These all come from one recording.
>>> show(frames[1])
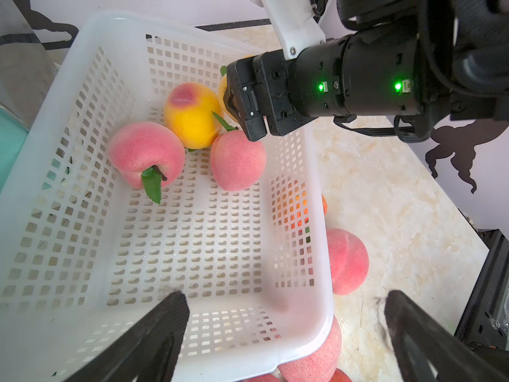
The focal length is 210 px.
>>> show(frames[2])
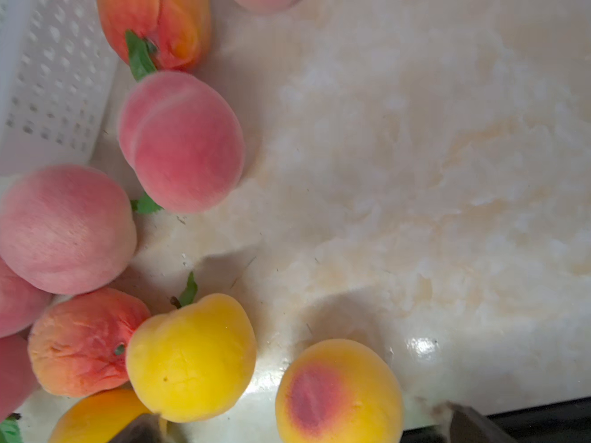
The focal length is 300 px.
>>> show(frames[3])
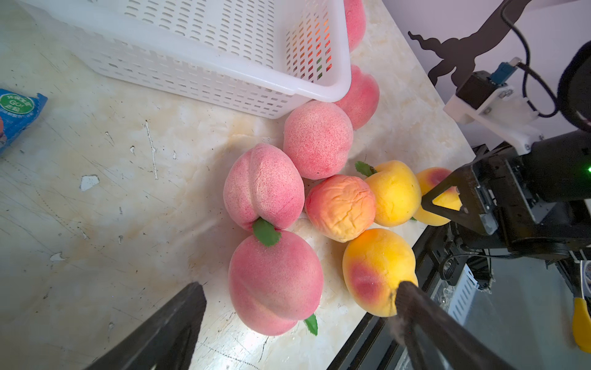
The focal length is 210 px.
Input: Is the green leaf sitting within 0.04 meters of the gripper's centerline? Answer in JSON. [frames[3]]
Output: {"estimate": true}
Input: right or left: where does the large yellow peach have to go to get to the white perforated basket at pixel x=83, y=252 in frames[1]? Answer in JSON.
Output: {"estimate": "left"}
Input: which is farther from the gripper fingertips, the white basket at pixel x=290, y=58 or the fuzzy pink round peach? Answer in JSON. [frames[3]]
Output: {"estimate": "white basket"}
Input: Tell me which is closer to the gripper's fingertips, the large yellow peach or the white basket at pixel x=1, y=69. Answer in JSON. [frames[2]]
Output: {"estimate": "large yellow peach"}
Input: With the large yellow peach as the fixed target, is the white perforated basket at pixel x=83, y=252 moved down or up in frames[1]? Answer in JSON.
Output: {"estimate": "up"}
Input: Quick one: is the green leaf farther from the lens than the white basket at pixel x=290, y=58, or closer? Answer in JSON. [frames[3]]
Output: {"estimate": "closer"}
